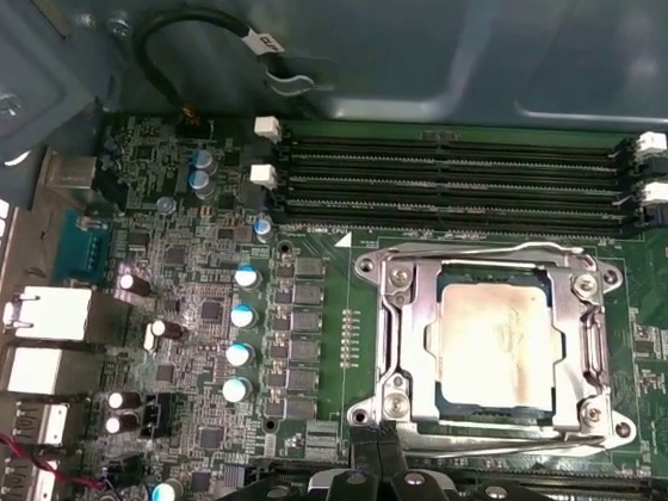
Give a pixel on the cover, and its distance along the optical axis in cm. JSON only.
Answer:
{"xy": [416, 341], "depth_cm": 16.9}

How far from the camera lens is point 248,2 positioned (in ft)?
0.484

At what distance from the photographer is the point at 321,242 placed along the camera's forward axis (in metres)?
0.186

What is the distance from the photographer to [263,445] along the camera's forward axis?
16.7cm

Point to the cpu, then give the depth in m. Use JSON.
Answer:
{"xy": [498, 351], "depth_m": 0.165}

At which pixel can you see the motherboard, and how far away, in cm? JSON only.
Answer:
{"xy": [313, 317], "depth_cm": 17.2}

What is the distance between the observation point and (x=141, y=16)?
0.150 m

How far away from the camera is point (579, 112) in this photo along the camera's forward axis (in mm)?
188

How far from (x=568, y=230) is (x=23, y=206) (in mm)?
196

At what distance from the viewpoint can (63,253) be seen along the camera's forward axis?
17.7cm

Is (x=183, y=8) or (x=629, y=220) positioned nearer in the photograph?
(x=183, y=8)

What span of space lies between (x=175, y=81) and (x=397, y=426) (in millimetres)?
152

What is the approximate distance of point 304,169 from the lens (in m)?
0.190

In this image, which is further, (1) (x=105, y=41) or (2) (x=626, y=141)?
(2) (x=626, y=141)

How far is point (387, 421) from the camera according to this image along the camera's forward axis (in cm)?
16.3

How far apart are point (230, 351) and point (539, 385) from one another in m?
0.109

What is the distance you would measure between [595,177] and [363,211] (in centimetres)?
9.4

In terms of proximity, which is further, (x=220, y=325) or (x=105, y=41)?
(x=220, y=325)

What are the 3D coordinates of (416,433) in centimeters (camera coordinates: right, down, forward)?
(2.9, 6.5, 16.5)

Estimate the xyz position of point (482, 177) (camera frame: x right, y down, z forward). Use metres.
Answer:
(0.059, -0.029, 0.187)
